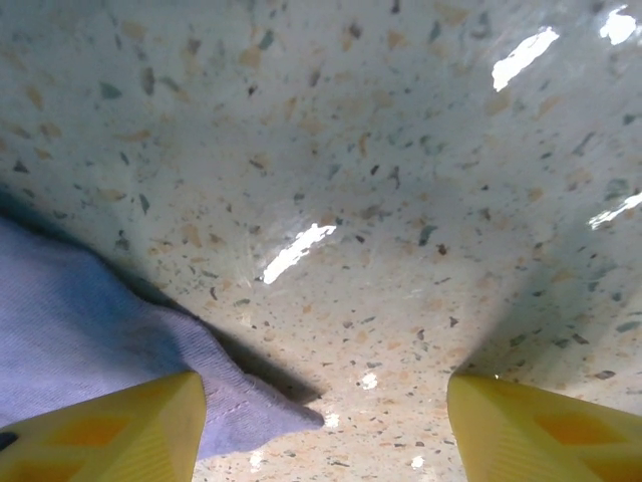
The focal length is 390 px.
What is the Euclidean distance between pixel (268, 305) and pixel (134, 411)? I need it in centimeters. Just the number. Answer: 3.0
Checking: how far is pixel (149, 262) from my camera right now? I need it in centimeters. Just the number. Answer: 7.0
distance camera pixel (345, 236)
I need it in centimeters. Just the number. Answer: 6.4
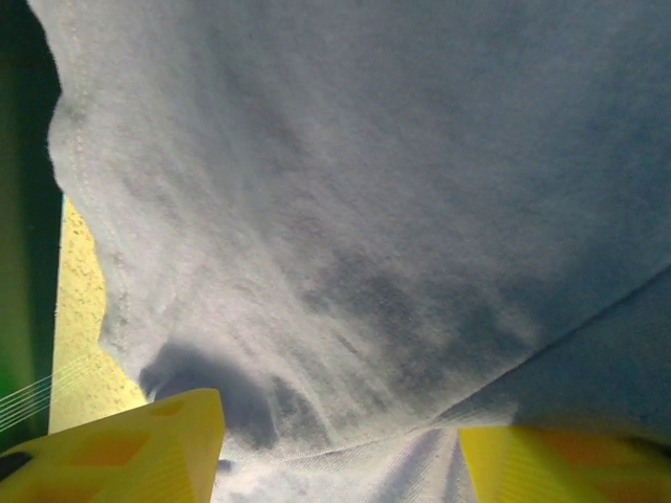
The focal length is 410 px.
What is the Euclidean distance between pixel (249, 40) and pixel (18, 103)? I need it in centimeters. Just the number. Answer: 13.3
Checking: how far is pixel (469, 202) from my camera right now? I need it in centimeters. Just the number. Answer: 7.7
distance camera pixel (249, 40)
I need it in centimeters. Just the number. Answer: 9.0
